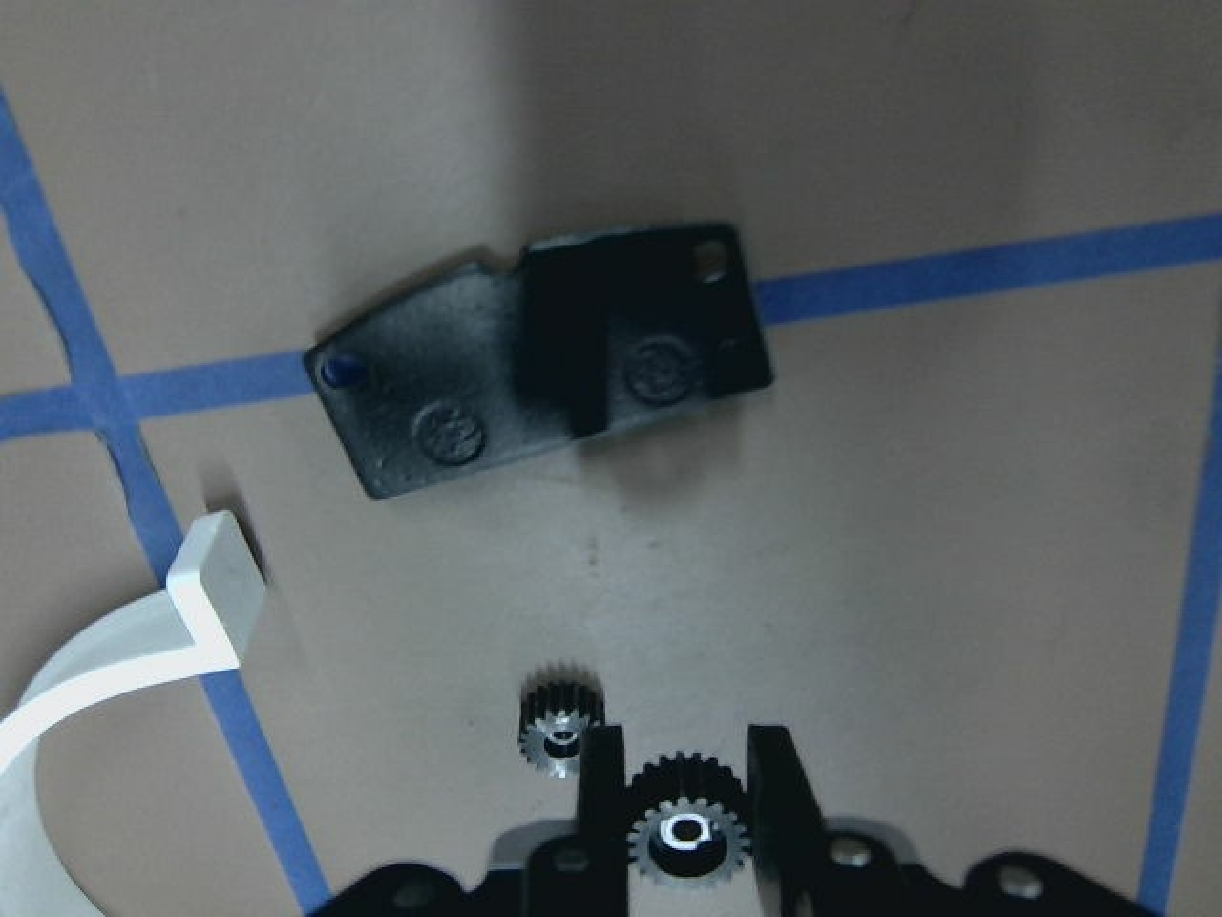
1. how wide the flat black plate located at column 547, row 365 is (m)?
About 0.036 m.
2. What is the longest dimension of the flat black plate located at column 547, row 365 (m)?
I'd say 0.086 m.
3. Camera-to-bearing gear located at column 684, row 833 range (m)?
Depth: 0.150 m.
4. Is the smaller black gear located at column 558, row 721 farther from the camera than the flat black plate located at column 547, row 365, or is it the other way around?
The smaller black gear is further.
5. What depth does the camera see the white arc strip located at column 115, row 660 at (m)?
Its depth is about 0.181 m.
